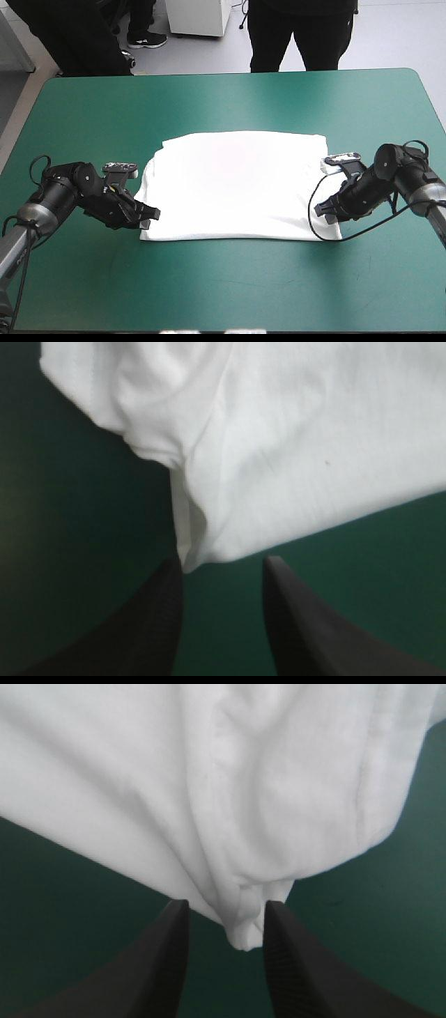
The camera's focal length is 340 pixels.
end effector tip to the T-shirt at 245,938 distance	2.5 inches
